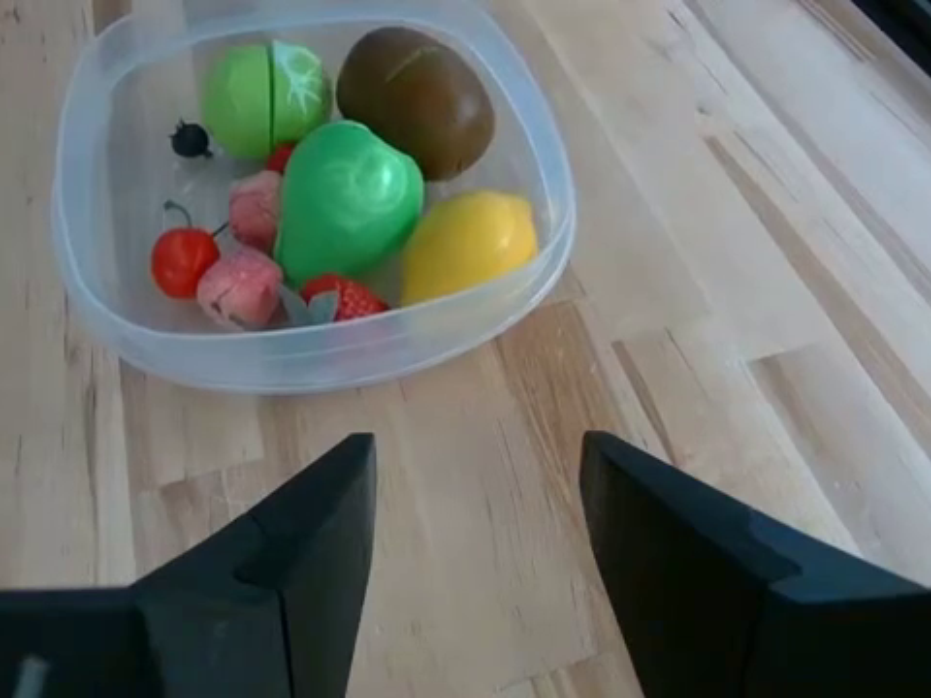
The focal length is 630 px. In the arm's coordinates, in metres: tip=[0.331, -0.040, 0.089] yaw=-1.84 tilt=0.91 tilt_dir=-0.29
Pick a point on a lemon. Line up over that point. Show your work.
Lemon: pixel (466, 245)
Spot straight below the gripper: (455, 583)
Gap right in the image ≈ 0.004 m
Gap up in the image ≈ 0.102 m
Image right, in the arm's axes = (cos(yaw), sin(yaw)) = (cos(-1.84), sin(-1.84)) = (-0.266, -0.964)
Image up, in the arm's axes = (-sin(yaw), cos(yaw)) = (0.964, -0.266)
Move = gap right × image right + gap up × image up = 0.004 × (-0.266, -0.964) + 0.102 × (0.964, -0.266) = (0.097, -0.031) m
New position = tip + move = (0.331, -0.040) + (0.097, -0.031) = (0.428, -0.071) m
Distance to move = √(0.097² + (-0.031)²) = 0.102 m
Lined up before the move (within 0.02 m)? 0.102 ≥ 0.02, so no
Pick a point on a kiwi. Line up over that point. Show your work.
Kiwi: pixel (416, 97)
Spot straight below the gripper: (455, 583)
Gap right in the image ≈ -0.014 m
Gap up in the image ≈ 0.159 m
Image right, in the arm's axes = (cos(yaw), sin(yaw)) = (cos(-1.84), sin(-1.84)) = (-0.266, -0.964)
Image up, in the arm's axes = (-sin(yaw), cos(yaw)) = (0.964, -0.266)
Move = gap right × image right + gap up × image up = -0.014 × (-0.266, -0.964) + 0.159 × (0.964, -0.266) = (0.157, -0.029) m
New position = tip + move = (0.331, -0.040) + (0.157, -0.029) = (0.488, -0.069) m
Distance to move = √(0.157² + (-0.029)²) = 0.160 m
Lined up before the move (within 0.02 m)? 0.160 ≥ 0.02, so no
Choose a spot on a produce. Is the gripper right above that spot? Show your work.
Produce: pixel (348, 194)
Spot straight below the gripper: (455, 583)
Gap right in the image ≈ -0.036 m
Gap up in the image ≈ 0.115 m
Image right, in the arm's axes = (cos(yaw), sin(yaw)) = (cos(-1.84), sin(-1.84)) = (-0.266, -0.964)
Image up, in the arm's axes = (-sin(yaw), cos(yaw)) = (0.964, -0.266)
Move = gap right × image right + gap up × image up = -0.036 × (-0.266, -0.964) + 0.115 × (0.964, -0.266) = (0.120, 0.004) m
New position = tip + move = (0.331, -0.040) + (0.120, 0.004) = (0.451, -0.036) m
Distance to move = √(0.120² + 0.004²) = 0.120 m
Lined up (within 0.02 m)? 0.120 ≥ 0.02, so no
